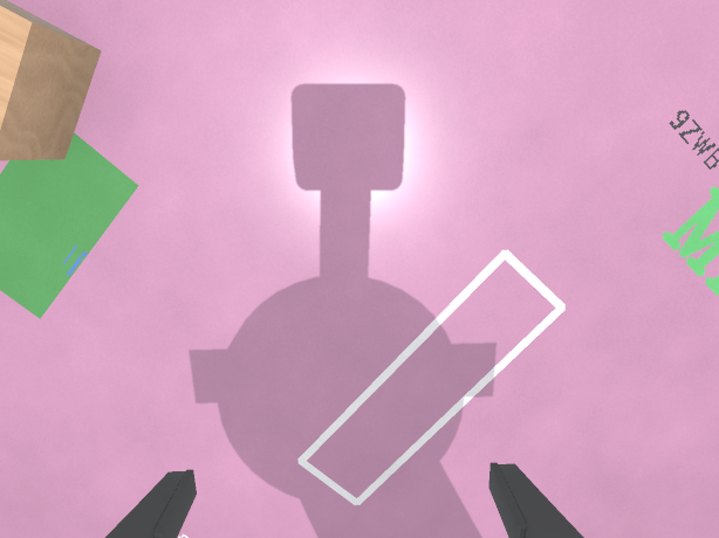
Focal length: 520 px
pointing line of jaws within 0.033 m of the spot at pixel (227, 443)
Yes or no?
No

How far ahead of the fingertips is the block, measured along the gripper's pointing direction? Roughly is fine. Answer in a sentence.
Along the gripper's pointing direction, the block lies ahead of the fingertips by 0.06 m.

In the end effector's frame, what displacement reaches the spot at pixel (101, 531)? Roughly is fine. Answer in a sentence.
To land the fingertips on the spot at pixel (101, 531), translate the gripper 0.11 m to the left, 0.10 m down and 0.10 m forward.

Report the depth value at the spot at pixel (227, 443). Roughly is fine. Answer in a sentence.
The spot at pixel (227, 443) lies at roughly 0.22 m from the camera.

